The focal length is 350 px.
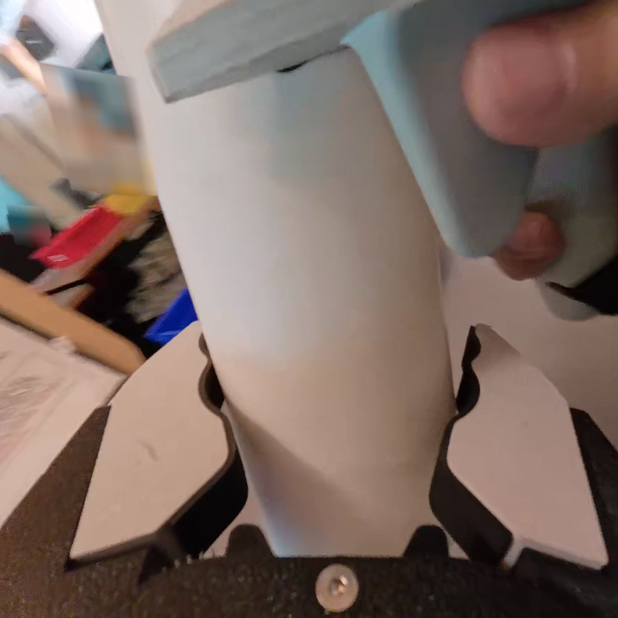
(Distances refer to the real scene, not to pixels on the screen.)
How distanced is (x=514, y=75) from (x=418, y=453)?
8.0 cm

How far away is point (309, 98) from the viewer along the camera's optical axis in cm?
6.6

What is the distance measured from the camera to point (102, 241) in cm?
162.0

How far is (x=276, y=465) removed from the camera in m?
0.09

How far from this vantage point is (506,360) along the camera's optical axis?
9.4 cm

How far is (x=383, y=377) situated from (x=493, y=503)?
0.03 m

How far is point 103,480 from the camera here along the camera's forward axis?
68mm

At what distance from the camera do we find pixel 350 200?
70 millimetres

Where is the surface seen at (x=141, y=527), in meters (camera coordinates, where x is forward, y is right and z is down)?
(0.059, -0.028, 0.038)

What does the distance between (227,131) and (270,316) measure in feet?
0.12

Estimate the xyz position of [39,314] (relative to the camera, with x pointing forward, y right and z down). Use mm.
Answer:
(380, -267, 10)

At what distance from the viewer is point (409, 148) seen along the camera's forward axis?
2.50 inches

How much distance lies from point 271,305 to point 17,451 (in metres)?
0.37

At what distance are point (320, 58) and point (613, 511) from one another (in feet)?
0.31

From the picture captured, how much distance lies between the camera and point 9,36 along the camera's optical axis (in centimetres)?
569.7

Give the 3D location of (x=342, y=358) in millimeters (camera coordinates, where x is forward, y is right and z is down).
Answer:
(77, 8, 12)

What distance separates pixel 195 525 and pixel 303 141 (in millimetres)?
73

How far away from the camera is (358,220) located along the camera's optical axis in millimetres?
71
